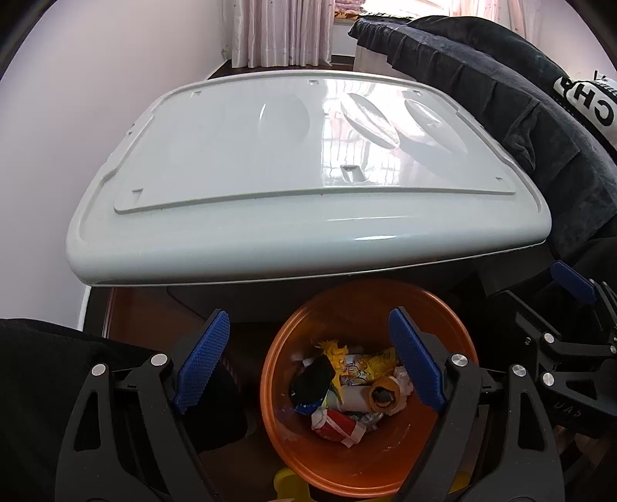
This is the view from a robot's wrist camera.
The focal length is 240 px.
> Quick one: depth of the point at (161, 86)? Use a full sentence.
The camera sees the point at (161, 86) at a depth of 66.6 centimetres.
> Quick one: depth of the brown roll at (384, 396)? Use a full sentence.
The camera sees the brown roll at (384, 396) at a depth of 29.6 centimetres.
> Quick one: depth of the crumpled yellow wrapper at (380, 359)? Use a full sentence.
The camera sees the crumpled yellow wrapper at (380, 359) at a depth of 34.5 centimetres.
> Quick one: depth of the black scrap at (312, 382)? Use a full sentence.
The camera sees the black scrap at (312, 382) at a depth of 32.6 centimetres.
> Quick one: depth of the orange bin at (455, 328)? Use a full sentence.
The camera sees the orange bin at (455, 328) at a depth of 22.4 centimetres.
